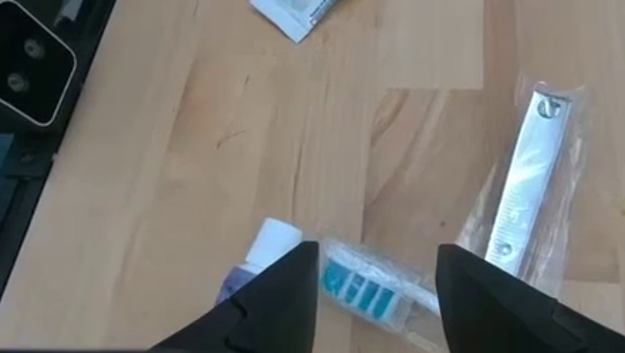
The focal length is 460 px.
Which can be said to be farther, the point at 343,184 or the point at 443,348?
the point at 343,184

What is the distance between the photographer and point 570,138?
0.176 meters

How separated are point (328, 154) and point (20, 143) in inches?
5.85

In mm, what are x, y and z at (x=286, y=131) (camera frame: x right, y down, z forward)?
(-11, -20, 204)

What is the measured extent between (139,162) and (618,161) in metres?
0.199

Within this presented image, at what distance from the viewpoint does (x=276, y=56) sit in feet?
0.729

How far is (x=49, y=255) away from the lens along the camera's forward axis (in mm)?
205

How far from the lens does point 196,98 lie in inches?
8.74

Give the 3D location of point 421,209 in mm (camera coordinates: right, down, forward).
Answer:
(42, 13, 177)

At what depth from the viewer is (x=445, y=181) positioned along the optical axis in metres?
0.180

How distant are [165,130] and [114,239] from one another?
0.176 ft

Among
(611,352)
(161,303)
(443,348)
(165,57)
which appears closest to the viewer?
(611,352)

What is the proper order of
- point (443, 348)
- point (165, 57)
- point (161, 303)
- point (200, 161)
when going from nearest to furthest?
point (443, 348)
point (161, 303)
point (200, 161)
point (165, 57)

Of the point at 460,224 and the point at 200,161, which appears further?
the point at 200,161

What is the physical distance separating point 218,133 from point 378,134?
0.237ft

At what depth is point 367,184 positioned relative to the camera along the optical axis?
186 mm

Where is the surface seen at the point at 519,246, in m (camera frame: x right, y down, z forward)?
(0.074, 0.025, 0.160)

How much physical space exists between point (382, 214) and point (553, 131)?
0.072m

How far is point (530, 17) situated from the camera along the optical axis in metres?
0.201

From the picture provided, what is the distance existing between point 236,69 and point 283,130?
0.043m

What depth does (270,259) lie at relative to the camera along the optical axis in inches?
6.50

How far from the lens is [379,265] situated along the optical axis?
0.538 feet
